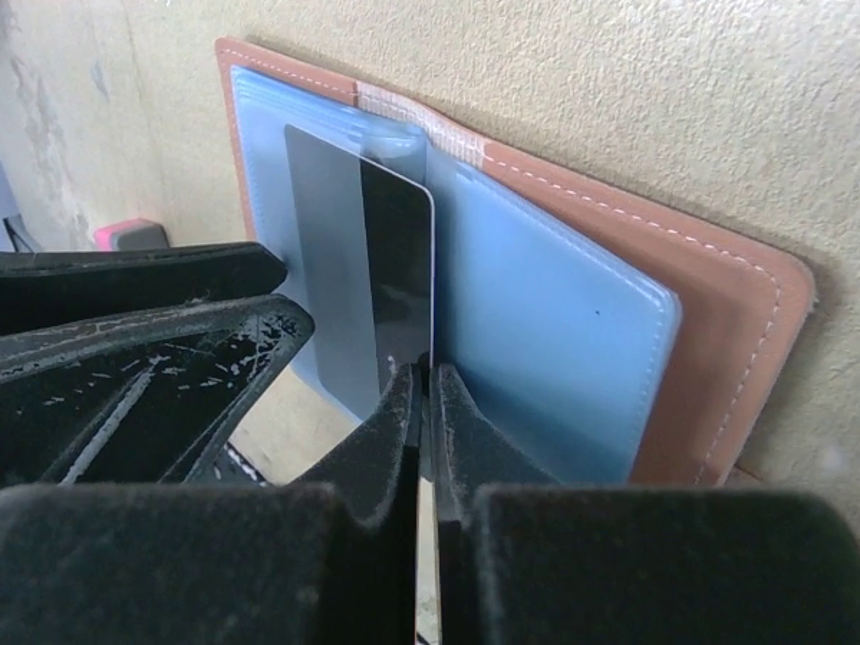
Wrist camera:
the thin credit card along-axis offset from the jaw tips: 2.5 cm.
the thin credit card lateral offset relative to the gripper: 1.4 cm to the left.
